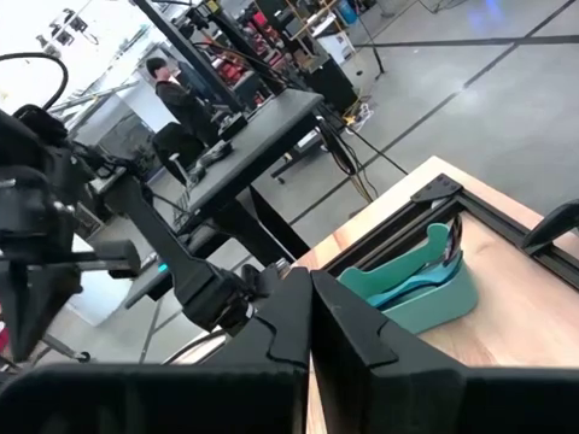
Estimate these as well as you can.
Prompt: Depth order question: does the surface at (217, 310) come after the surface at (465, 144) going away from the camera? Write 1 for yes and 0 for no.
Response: 0

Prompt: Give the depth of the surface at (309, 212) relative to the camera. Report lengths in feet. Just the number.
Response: 10

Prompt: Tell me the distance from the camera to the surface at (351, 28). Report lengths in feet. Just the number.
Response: 16

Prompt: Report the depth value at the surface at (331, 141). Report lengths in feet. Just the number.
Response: 4

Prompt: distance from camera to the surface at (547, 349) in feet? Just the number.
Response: 1

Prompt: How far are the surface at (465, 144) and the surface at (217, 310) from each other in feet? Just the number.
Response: 7

